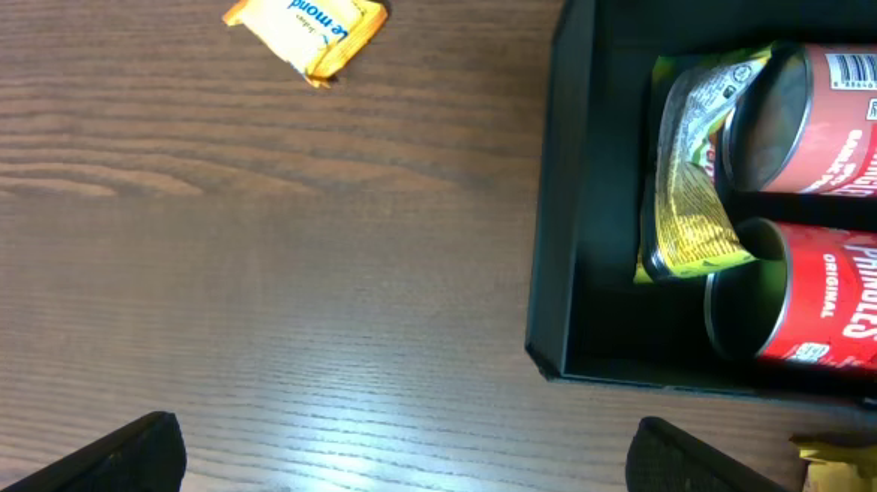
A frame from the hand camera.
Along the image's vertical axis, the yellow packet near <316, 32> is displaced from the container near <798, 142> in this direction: up.
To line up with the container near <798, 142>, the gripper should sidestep right.
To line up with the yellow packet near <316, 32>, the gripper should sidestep left.
